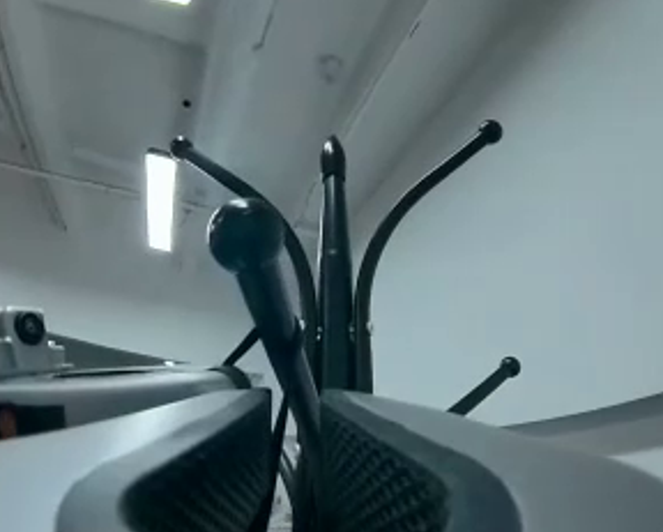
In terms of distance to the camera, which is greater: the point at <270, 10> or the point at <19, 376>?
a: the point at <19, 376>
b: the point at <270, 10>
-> b
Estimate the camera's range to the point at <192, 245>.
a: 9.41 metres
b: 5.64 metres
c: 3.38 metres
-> c
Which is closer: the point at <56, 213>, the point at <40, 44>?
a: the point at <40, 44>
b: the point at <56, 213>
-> a
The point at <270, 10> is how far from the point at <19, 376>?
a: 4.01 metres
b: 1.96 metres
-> b
